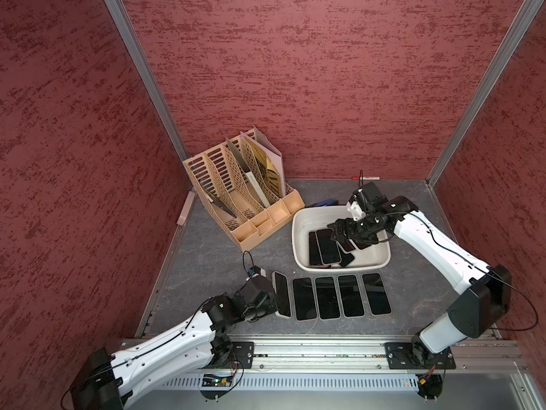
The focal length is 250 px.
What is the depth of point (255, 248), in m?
0.989
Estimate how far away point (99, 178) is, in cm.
68.2
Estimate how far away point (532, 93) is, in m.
0.727
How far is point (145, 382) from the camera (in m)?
0.501
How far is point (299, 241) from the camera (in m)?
1.008
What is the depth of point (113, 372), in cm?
43.4
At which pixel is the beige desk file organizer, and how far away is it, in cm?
(235, 177), 107.4 cm
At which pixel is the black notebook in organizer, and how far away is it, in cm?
(217, 200), 112.5 cm
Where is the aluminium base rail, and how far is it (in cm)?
(275, 365), 74.8 cm
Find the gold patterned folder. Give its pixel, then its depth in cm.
(272, 168), 92.7 cm
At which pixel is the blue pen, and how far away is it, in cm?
(331, 201), 112.4 cm
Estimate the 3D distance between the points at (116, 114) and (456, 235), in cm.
134.5
